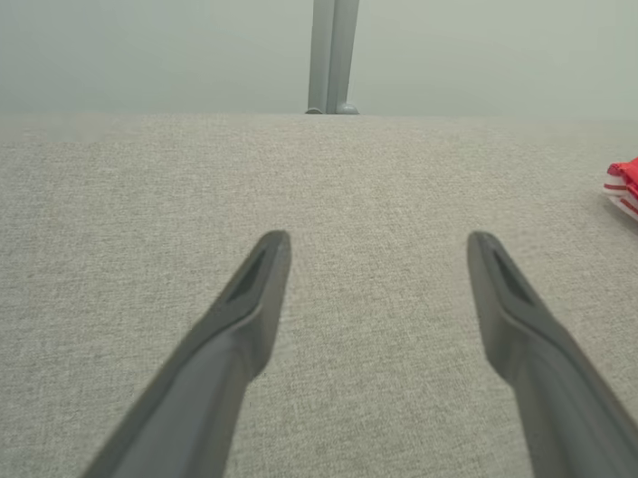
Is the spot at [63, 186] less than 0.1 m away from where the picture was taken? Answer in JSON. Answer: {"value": false}
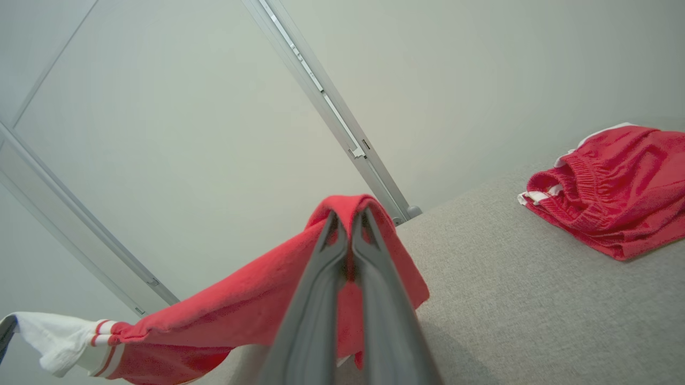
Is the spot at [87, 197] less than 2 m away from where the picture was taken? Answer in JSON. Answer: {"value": true}
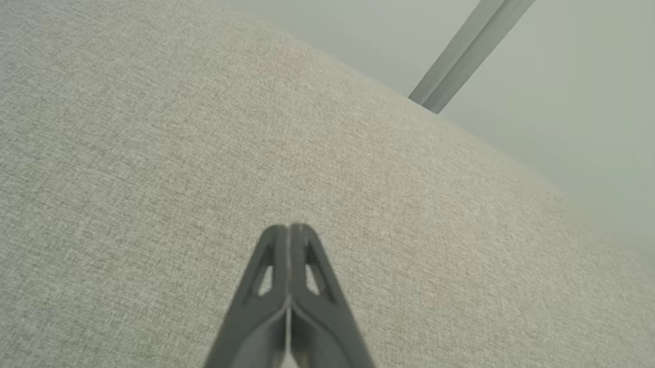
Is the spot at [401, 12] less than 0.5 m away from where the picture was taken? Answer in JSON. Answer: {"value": false}
